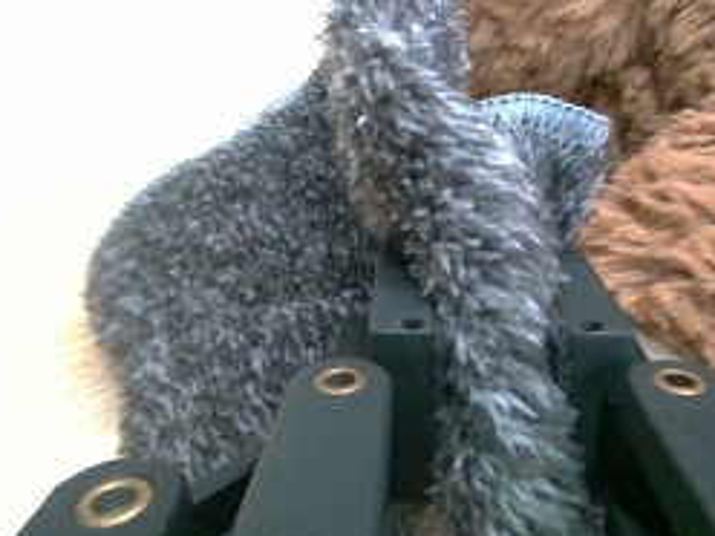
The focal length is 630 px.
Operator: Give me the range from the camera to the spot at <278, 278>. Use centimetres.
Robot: 13.5
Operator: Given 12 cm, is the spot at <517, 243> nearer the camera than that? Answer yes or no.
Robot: yes
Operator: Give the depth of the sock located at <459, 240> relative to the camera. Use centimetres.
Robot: 9.1
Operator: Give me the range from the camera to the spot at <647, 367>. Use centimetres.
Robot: 7.4
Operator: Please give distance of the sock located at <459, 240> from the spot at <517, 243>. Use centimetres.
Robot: 0.8
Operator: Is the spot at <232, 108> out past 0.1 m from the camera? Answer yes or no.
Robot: yes
